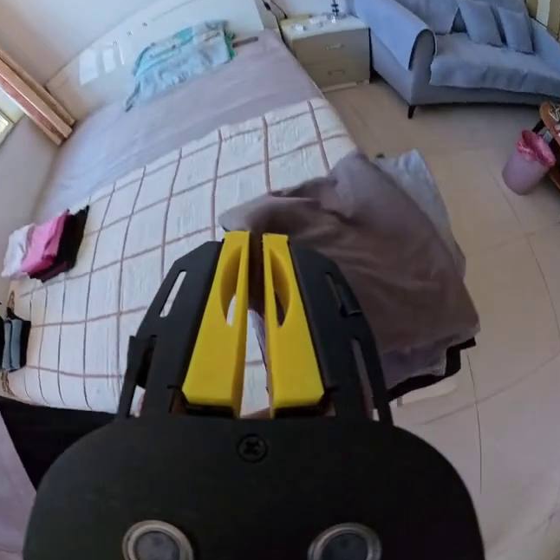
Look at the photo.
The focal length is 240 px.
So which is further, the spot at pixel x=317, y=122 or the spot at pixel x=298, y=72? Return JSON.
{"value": "spot at pixel x=298, y=72"}
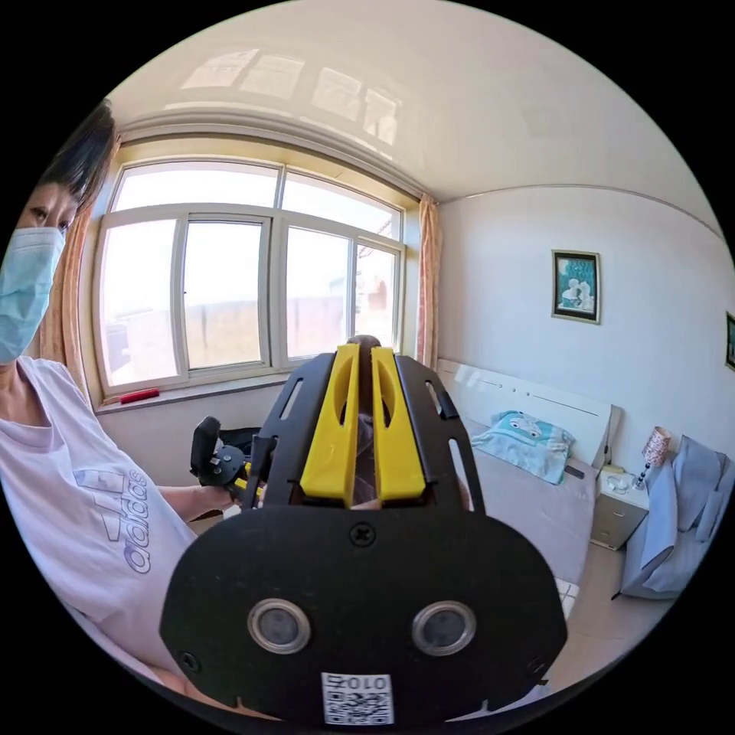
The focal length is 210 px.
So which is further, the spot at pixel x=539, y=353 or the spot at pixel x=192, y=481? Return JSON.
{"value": "spot at pixel x=539, y=353"}
